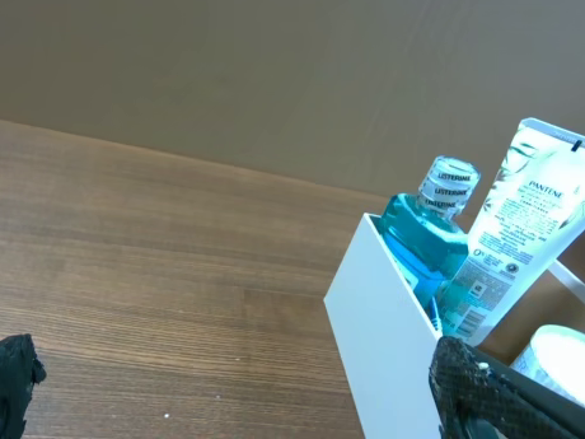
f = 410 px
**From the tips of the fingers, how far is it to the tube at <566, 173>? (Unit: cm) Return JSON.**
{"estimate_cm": 31.2}

